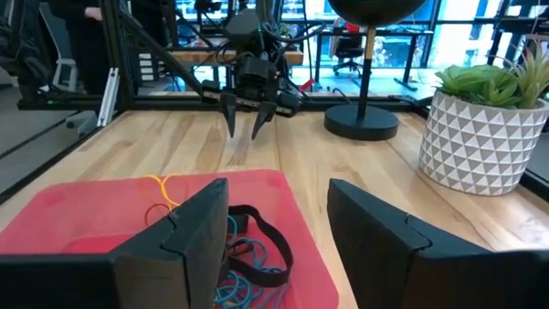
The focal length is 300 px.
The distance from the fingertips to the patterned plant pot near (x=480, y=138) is 387 mm.
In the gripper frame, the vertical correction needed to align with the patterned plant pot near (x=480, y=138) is 70 mm down.
